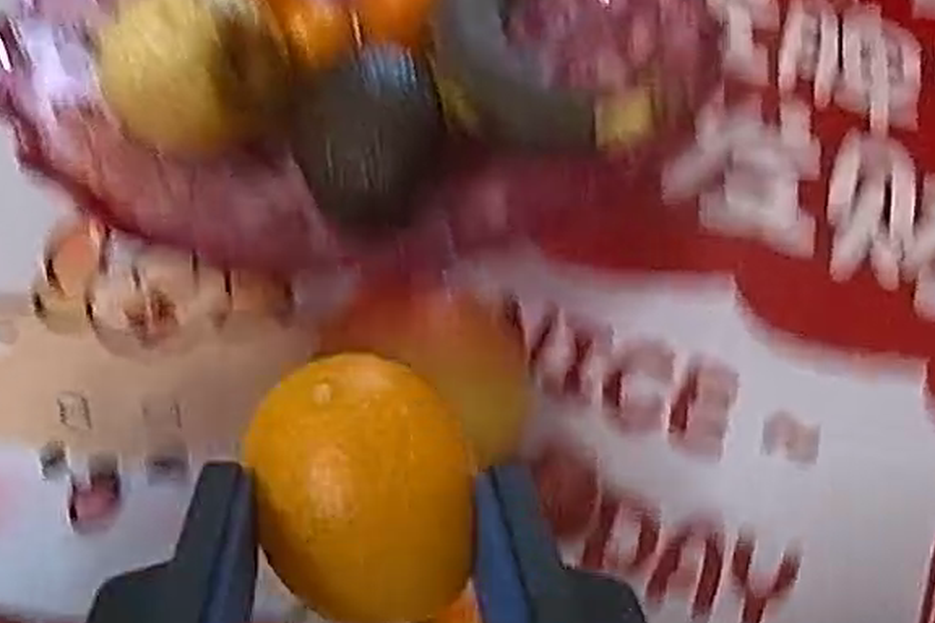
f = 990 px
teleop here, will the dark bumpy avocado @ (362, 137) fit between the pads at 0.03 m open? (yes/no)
No.

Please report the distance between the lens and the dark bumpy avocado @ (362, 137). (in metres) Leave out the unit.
0.336

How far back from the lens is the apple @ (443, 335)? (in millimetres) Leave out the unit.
275

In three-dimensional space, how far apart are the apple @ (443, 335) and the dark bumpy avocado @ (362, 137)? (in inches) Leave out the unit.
3.5

